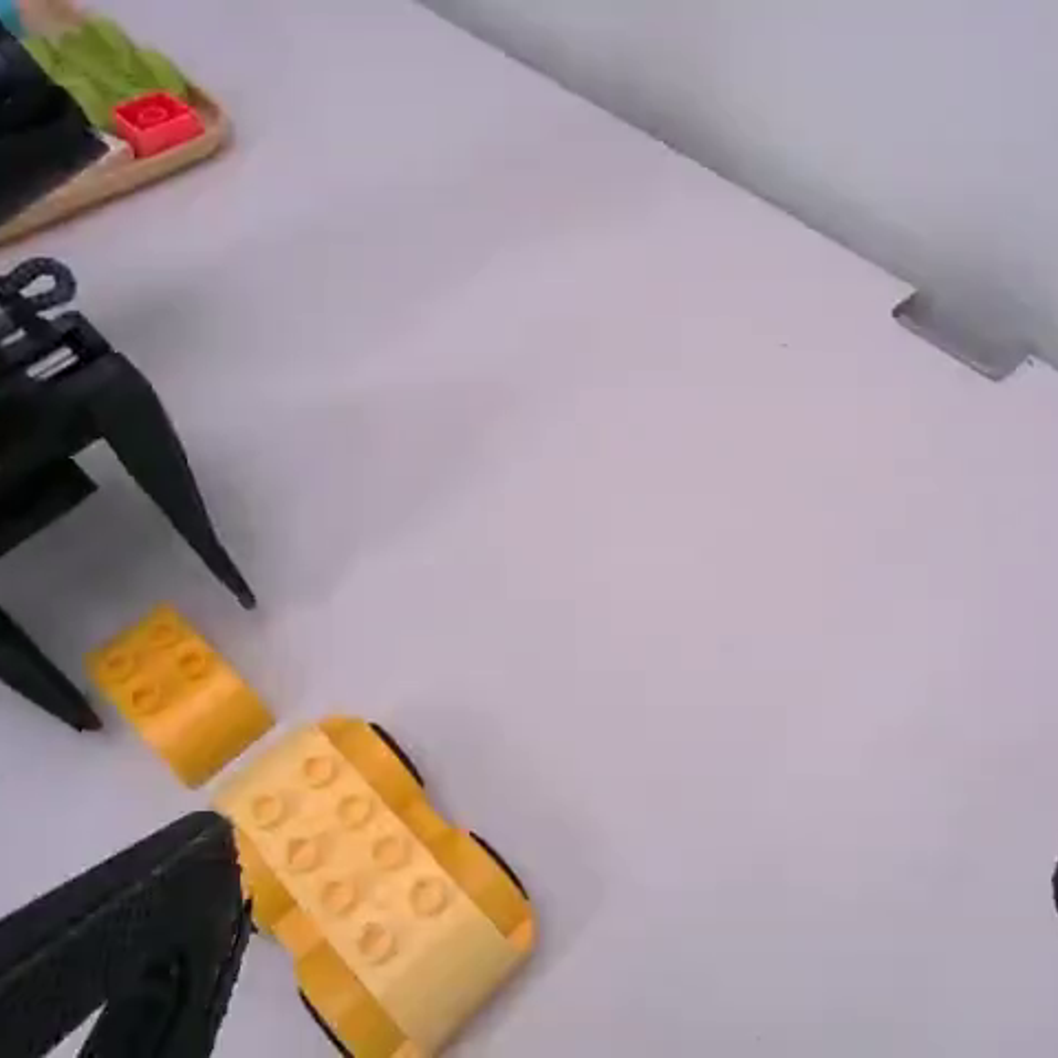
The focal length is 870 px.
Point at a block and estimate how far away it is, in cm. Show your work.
Location: (188, 704)
Opposite edges: (124, 632), (234, 755)
Apparent size = √((234 − 124)² + (755 − 632)²) = 165 px
Real size ≈ 5.4 cm
Distance = focal length × real size / apparent size = 870 × 5.4 / 165 = 28.5 cm
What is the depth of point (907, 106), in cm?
42.1
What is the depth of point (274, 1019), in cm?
23.6
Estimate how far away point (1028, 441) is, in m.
0.386
